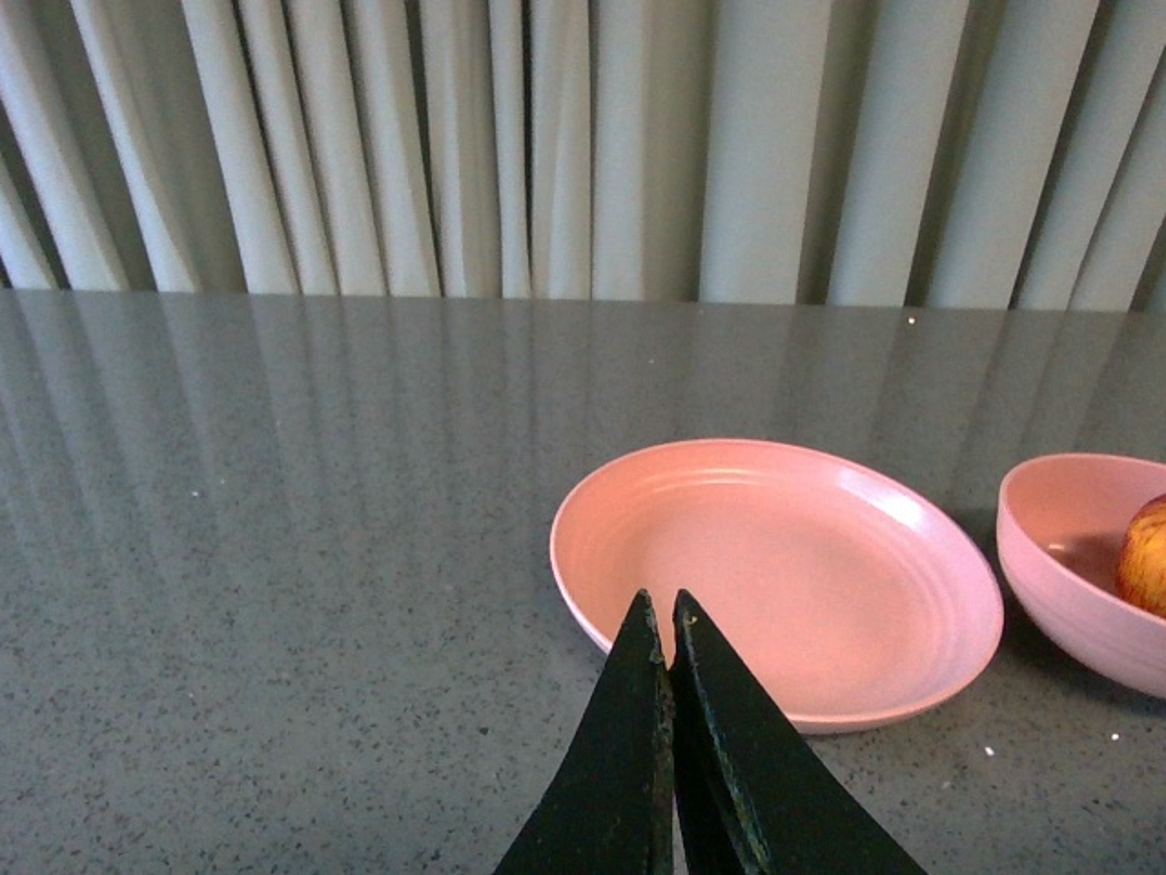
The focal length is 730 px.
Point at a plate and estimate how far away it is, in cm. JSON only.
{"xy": [848, 591], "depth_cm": 33.5}
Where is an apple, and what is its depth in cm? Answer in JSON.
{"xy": [1143, 547], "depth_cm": 29.8}
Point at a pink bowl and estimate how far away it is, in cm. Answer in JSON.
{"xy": [1070, 505], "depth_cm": 35.3}
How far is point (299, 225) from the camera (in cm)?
67.4
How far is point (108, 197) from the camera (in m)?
0.681
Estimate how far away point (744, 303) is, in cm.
72.4
